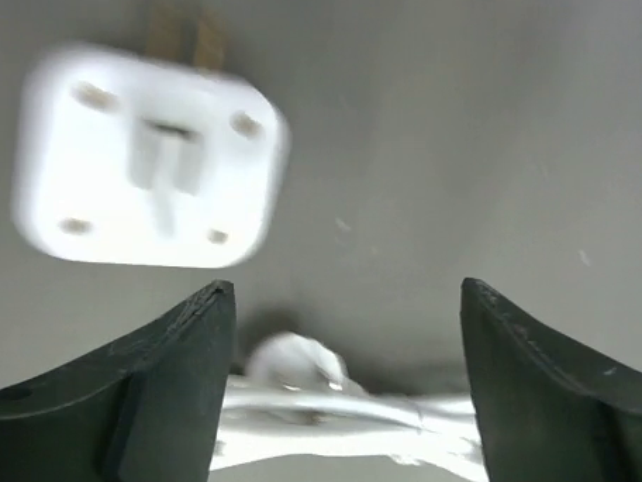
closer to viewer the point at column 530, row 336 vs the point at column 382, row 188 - The point at column 530, row 336.
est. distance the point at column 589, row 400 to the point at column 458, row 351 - 208 millimeters.
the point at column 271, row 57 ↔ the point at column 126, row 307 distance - 95 millimeters.
